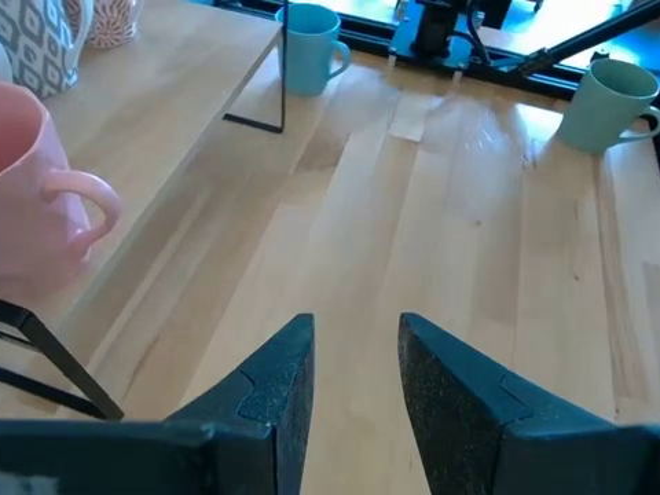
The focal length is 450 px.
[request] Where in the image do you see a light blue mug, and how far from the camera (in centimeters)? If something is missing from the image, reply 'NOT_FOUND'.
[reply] [310, 46], 58.8 centimetres
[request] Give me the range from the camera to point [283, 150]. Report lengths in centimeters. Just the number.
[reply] 58.5
